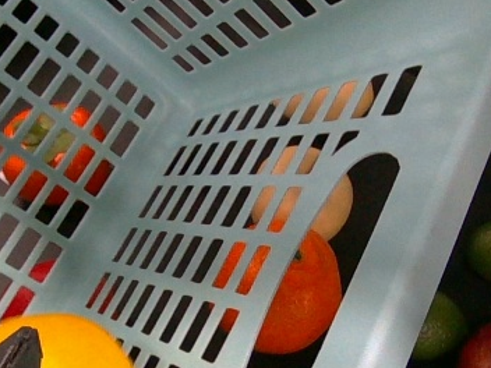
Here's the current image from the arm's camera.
Checking alignment with the orange near 301,296: does the arm go left or right?

right

how far is the pale blue slotted basket near 427,67 off the gripper centerline, left or right?

7.2 cm to the right

Self-check: in my camera frame, up or down to aim at the pale blue slotted basket near 427,67?

up

What forward distance along the approach axis separates the fingertips from the pale blue slotted basket near 427,67?

14.0 cm

